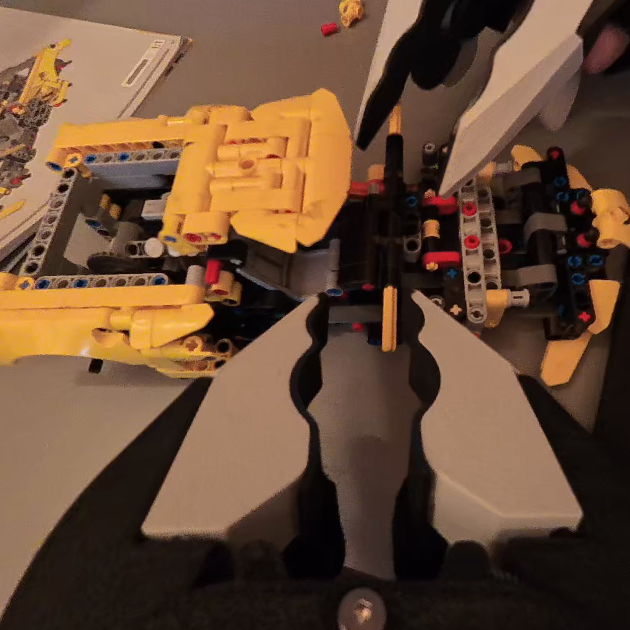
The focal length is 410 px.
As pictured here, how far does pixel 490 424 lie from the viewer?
7.6cm

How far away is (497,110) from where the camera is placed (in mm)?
139

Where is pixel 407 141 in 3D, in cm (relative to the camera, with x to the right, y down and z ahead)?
(5.4, -9.6, 22.4)

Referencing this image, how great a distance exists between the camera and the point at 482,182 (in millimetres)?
171

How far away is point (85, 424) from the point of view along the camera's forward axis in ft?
0.647

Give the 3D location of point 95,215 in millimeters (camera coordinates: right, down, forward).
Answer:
(-96, -44, 202)

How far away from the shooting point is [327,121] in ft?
0.484

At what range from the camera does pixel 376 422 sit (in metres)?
0.165

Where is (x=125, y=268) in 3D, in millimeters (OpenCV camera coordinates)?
(-76, -18, 183)

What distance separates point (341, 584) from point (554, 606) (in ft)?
0.088

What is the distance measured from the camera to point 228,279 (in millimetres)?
154

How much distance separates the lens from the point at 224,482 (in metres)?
0.071

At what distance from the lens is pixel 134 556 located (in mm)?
62
